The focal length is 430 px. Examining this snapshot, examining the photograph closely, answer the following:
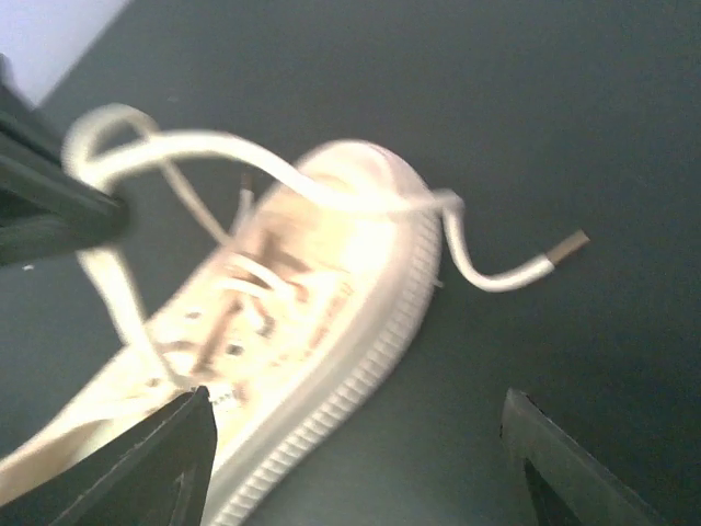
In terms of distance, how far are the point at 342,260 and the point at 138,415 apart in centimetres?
10.6

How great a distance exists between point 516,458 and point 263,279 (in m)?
0.132

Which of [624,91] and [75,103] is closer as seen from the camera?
[624,91]

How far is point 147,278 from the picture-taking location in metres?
0.301

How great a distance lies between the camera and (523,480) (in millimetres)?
82

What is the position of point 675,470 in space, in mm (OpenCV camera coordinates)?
(111, 69, 143)

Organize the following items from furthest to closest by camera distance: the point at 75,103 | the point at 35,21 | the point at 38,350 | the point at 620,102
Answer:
the point at 35,21
the point at 75,103
the point at 38,350
the point at 620,102

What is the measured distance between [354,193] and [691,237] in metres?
0.140

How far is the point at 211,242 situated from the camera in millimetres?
290

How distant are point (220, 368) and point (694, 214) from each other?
207mm

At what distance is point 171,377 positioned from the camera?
17.0 cm

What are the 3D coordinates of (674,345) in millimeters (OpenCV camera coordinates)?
(123, 30, 158)

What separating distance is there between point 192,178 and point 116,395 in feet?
0.666

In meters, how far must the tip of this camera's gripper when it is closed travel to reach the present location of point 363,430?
0.105

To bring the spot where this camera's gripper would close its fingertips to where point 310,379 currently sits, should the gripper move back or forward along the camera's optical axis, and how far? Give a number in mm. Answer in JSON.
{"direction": "forward", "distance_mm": 75}

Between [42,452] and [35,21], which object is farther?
[35,21]

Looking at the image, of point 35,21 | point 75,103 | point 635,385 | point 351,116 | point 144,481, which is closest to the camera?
point 144,481

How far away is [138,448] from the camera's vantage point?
6.5 cm

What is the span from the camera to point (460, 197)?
22.6cm

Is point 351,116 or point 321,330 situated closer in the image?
point 321,330

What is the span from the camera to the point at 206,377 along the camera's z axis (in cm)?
17.6

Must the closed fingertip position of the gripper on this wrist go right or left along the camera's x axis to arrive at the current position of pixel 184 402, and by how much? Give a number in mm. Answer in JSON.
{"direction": "left", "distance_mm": 34}

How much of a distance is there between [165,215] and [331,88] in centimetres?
15.7

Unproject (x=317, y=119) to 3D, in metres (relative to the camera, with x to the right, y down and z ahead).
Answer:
(-0.021, -0.102, 0.303)

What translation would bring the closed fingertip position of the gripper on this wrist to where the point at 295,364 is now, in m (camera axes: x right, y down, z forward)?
(-0.023, 0.006, 0.075)

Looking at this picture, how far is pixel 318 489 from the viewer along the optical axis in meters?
0.188

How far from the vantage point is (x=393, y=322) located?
18.4 centimetres
